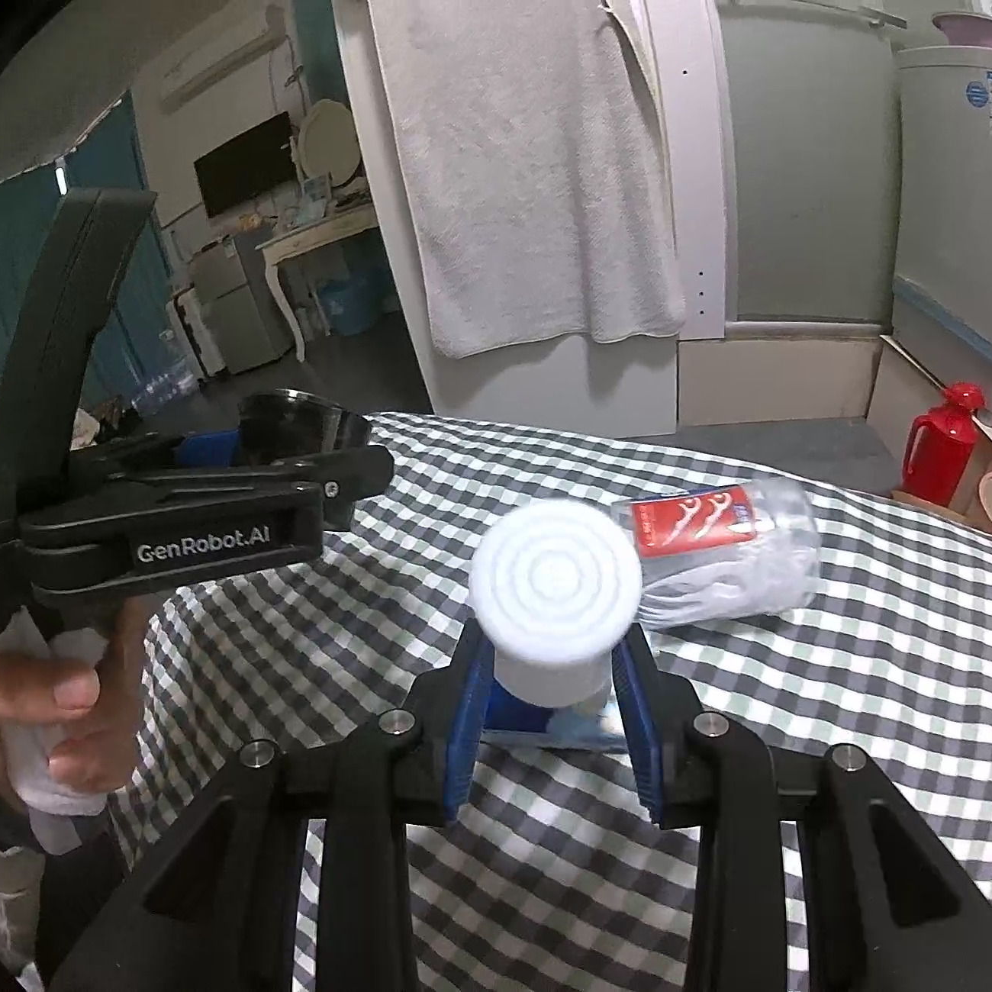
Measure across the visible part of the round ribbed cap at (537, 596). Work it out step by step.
True size ≈ 4.2 cm
Edge pixels: (469, 574), (629, 627)
Apparent size = √((629 - 469)² + (627 - 574)²) = 169 px
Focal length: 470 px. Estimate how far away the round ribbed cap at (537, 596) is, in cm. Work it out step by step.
Depth = focal length × true size / apparent size = 470 × 4.2 / 169 = 11.7 cm
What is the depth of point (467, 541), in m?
0.28
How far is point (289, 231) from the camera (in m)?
1.75
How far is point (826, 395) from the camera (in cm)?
111.8
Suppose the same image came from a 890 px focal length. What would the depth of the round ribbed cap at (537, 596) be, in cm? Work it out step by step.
Depth = focal length × true size / apparent size = 890 × 4.2 / 169 = 22.1 cm
